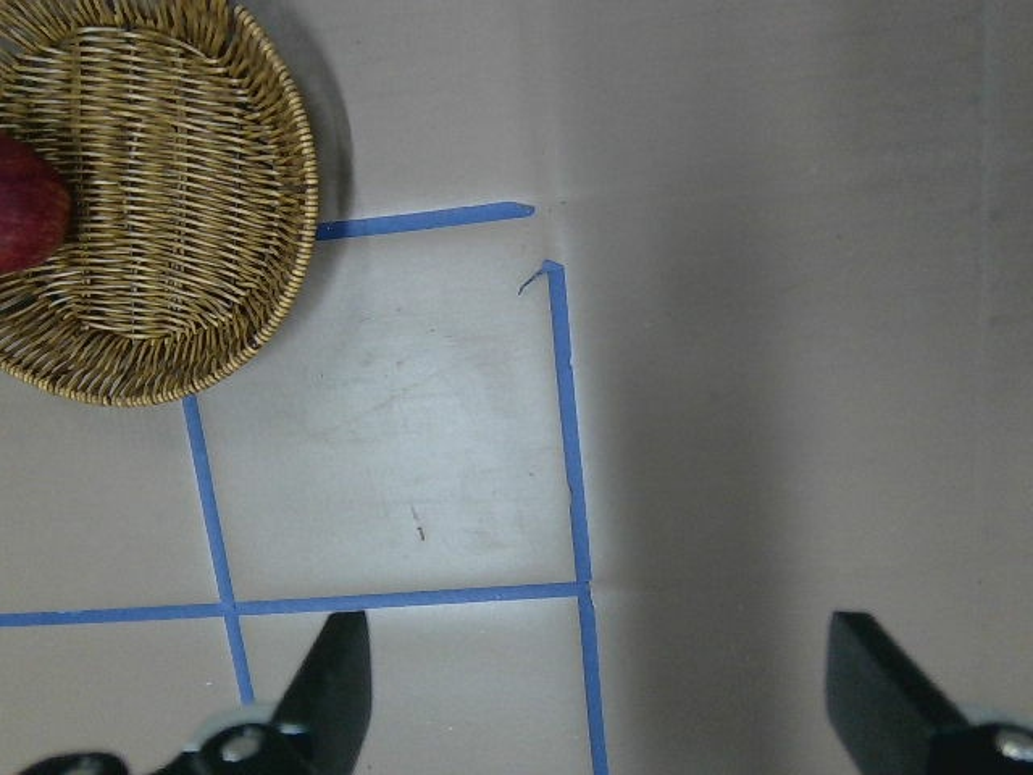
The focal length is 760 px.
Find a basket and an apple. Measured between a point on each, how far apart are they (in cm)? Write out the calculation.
Basket: at (163, 105), depth ≈ 42.8 cm
Apple: at (34, 192), depth ≈ 40.1 cm
Gap in the image plane ≈ 8.0 cm
Depth gap = 42.8 − 40.1 = 2.7 cm
Distance = √(gap in the image plane² + depth gap²) = √(8.0² + 2.7²) = 8.4 cm
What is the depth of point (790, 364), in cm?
43.9
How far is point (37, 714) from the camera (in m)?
0.537
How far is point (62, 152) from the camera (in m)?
0.437
